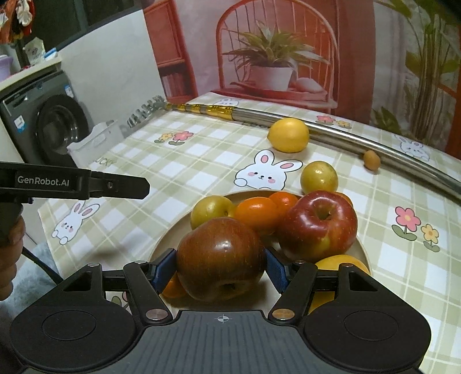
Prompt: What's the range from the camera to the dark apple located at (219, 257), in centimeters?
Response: 11.2 cm

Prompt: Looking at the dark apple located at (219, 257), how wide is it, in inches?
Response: 2.1 in

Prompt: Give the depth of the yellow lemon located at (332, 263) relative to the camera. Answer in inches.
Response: 4.8 in

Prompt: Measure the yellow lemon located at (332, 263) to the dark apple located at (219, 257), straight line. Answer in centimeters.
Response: 7.3 cm

